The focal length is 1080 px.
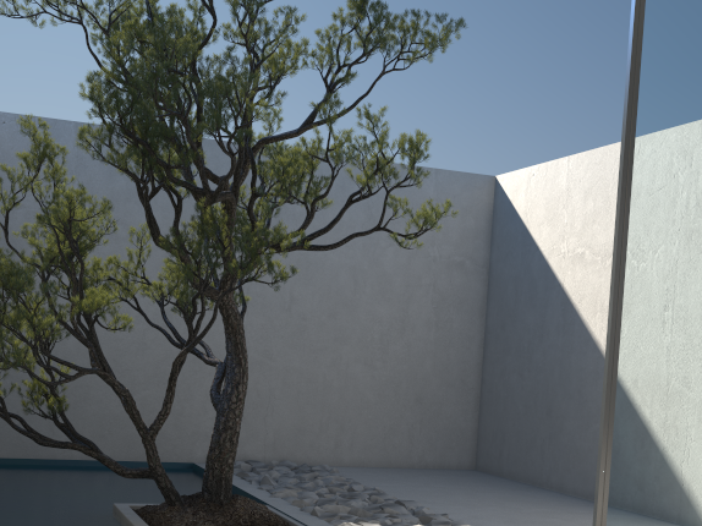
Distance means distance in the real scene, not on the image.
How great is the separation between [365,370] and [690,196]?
19.7 ft

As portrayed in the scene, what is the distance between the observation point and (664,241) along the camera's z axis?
388 centimetres

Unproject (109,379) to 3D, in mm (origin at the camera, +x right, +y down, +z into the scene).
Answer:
(-1295, 624, 5753)

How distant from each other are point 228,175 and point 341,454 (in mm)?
4769

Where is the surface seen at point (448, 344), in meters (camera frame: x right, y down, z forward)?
(0.90, 0.75, 10.03)

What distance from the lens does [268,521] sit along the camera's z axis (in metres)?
6.13

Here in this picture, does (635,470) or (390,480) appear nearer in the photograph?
(635,470)

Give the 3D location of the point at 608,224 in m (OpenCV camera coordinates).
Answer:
(1.98, -0.29, 8.45)

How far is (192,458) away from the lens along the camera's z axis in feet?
29.9

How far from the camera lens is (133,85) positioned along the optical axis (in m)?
5.39

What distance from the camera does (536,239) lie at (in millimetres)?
9450

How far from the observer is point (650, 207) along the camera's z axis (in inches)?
152

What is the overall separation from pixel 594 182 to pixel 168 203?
349cm

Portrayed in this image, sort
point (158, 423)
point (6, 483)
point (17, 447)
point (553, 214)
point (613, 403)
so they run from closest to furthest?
point (613, 403) → point (158, 423) → point (6, 483) → point (17, 447) → point (553, 214)

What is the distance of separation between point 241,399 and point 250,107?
1862 mm

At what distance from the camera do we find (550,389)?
896 cm

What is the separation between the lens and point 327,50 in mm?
6061

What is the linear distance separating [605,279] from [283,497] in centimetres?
304

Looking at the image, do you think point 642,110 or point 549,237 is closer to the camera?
point 642,110

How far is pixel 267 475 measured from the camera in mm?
7954

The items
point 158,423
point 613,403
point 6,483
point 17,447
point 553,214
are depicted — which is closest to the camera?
point 613,403

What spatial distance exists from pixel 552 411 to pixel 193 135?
457cm

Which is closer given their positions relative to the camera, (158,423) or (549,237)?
(158,423)
